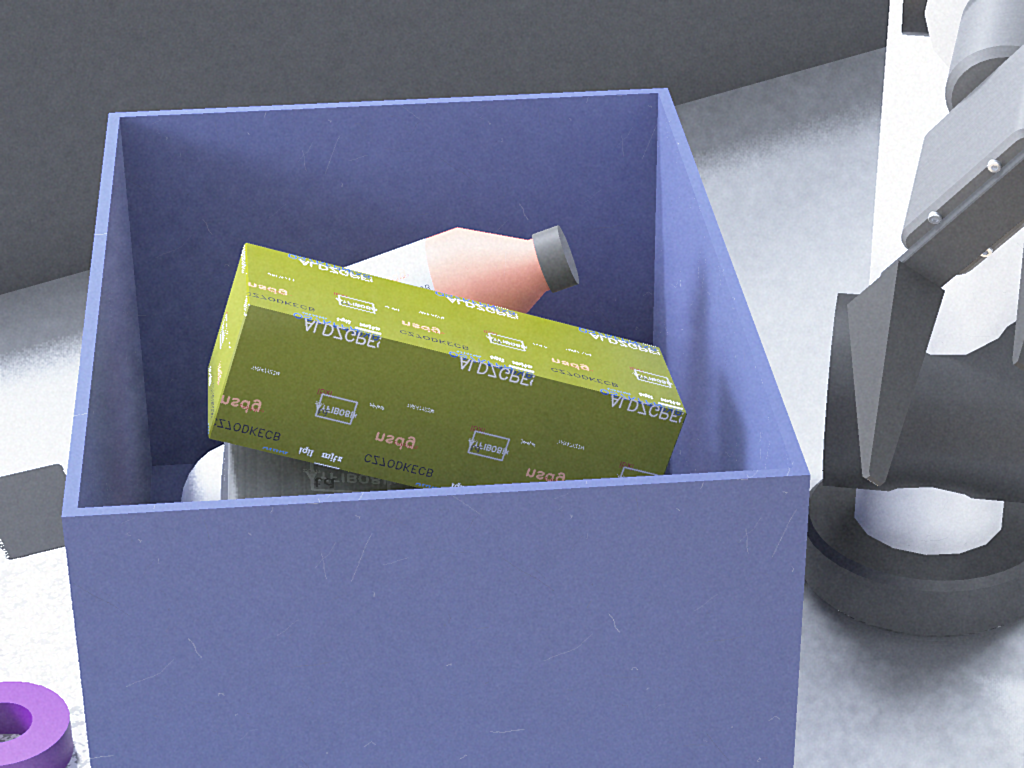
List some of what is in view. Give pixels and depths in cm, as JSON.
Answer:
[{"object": "card", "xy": [32, 511], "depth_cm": 141.1}]

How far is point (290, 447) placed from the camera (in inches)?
43.73

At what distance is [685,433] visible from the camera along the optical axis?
132.9cm

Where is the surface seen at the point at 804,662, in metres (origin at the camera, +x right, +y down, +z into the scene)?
(0.148, 0.141, 1.283)

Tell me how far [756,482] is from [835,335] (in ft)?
0.86

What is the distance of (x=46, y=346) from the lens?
1.58 m

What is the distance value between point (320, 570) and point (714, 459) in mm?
278

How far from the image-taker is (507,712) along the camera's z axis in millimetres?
1068

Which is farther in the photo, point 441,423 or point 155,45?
point 155,45

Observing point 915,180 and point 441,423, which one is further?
point 441,423

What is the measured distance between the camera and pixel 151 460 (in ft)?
4.75

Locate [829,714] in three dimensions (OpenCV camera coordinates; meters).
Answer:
(0.156, 0.163, 1.245)

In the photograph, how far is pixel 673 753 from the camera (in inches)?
42.77

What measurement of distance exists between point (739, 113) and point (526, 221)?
1.734 feet

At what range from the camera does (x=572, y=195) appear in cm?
138.9

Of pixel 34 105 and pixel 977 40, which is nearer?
pixel 977 40

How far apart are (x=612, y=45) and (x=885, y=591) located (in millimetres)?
663

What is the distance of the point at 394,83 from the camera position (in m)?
1.75
